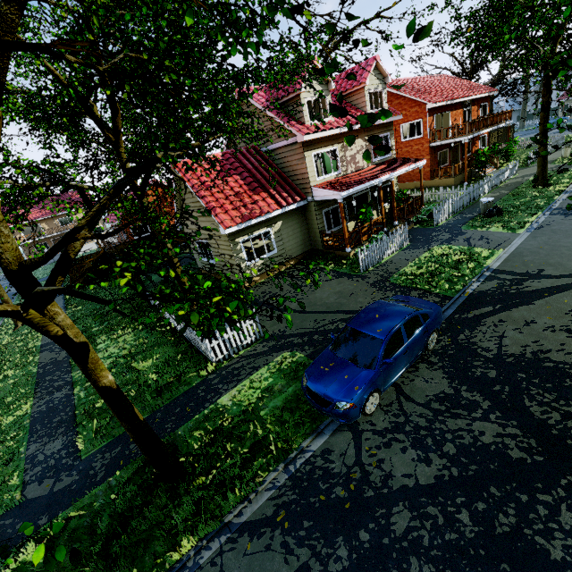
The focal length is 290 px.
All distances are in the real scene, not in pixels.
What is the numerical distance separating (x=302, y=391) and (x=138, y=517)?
4295 millimetres

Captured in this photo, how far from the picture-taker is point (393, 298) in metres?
8.94

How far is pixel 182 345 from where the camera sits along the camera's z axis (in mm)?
10672

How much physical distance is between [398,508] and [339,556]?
4.02 ft

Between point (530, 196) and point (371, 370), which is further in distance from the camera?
point (530, 196)

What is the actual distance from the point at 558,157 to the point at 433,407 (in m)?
32.1

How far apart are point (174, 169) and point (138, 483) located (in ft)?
43.7

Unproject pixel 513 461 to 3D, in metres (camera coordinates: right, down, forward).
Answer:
(4.02, 3.10, 5.05)

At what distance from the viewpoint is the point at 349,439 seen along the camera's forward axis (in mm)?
6191

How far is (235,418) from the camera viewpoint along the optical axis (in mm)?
7258

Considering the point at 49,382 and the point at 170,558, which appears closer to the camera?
the point at 170,558

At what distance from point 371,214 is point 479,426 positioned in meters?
12.2

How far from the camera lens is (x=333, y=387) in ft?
21.3

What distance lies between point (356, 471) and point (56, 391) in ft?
35.9

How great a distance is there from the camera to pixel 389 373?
6.74 meters

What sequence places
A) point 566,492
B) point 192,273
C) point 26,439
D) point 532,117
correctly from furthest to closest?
point 532,117 > point 26,439 > point 566,492 > point 192,273

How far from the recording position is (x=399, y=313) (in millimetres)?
7457

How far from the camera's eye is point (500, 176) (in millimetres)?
21656

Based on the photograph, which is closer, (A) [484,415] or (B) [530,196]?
(A) [484,415]

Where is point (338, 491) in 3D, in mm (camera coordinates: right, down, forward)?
(970, 3804, 5305)

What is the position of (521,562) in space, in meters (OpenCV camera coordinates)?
(3.24, 3.80, 3.93)

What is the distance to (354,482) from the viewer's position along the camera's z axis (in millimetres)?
5379

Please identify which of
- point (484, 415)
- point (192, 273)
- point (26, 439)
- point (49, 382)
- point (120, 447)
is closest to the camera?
point (192, 273)
